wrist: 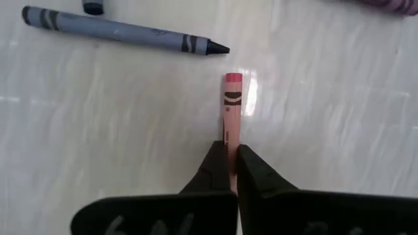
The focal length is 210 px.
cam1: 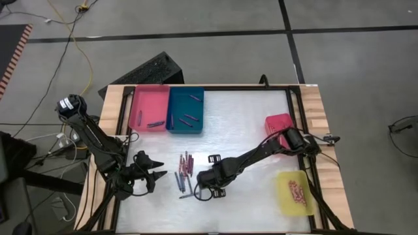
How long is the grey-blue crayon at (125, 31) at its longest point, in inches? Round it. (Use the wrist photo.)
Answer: 3 inches
